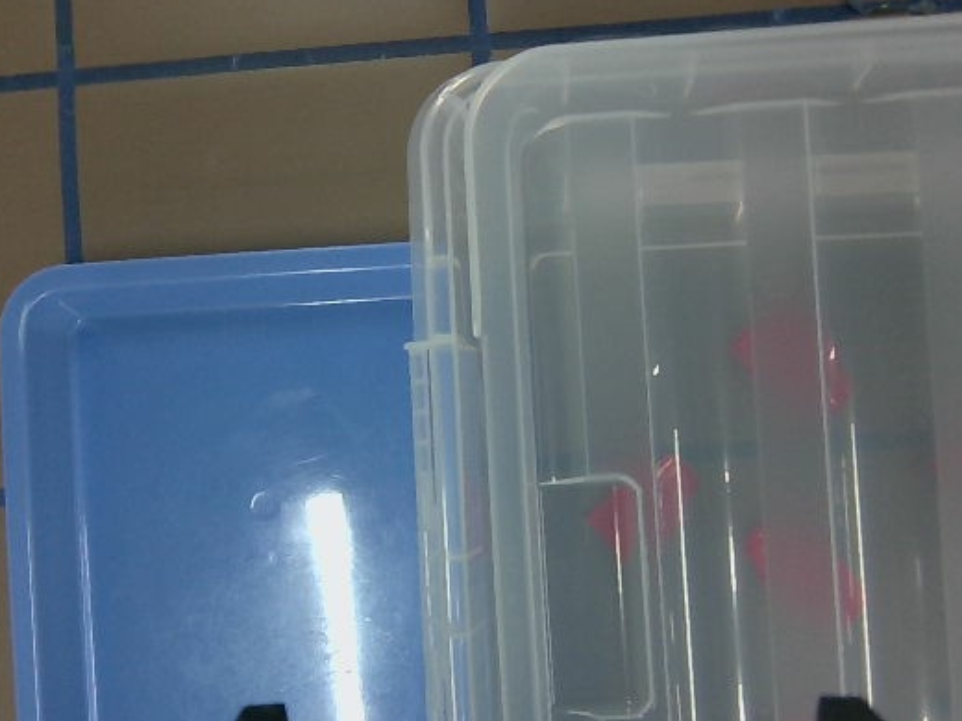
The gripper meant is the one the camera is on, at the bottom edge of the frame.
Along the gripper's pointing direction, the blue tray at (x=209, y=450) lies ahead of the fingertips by 32.5 centimeters.
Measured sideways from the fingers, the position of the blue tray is 16.8 centimeters left.
